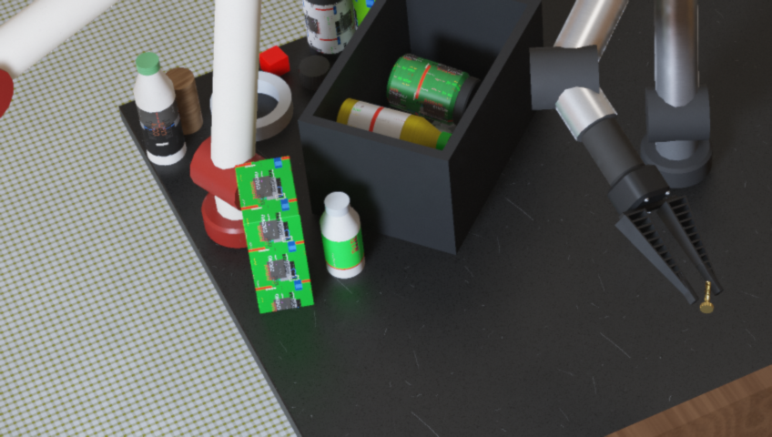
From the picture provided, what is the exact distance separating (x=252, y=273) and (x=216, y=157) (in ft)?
0.512

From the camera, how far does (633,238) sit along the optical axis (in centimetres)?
247.2

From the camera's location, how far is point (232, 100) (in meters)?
2.743

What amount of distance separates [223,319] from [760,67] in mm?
1067

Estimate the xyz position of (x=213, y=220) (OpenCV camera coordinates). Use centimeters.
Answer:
(-21.7, 0.3, 287.1)

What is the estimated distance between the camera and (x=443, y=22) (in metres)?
2.985

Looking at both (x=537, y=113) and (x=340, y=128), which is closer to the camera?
(x=340, y=128)

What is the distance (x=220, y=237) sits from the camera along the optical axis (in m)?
2.872

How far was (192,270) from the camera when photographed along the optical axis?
375.8 centimetres

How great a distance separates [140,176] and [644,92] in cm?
118.3

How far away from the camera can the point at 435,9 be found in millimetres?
2974

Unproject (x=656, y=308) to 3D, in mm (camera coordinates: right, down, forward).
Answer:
(328, 108, 2764)

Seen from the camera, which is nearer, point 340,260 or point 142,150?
point 340,260

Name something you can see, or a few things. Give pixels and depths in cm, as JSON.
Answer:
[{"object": "cylinder", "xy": [187, 99], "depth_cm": 298.2}, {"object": "bottle", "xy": [341, 237], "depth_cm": 277.9}]

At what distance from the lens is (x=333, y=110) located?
285.2cm

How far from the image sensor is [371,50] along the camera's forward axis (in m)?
2.919

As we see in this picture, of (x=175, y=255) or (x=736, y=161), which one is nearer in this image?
(x=736, y=161)

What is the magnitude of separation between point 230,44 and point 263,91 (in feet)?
1.224
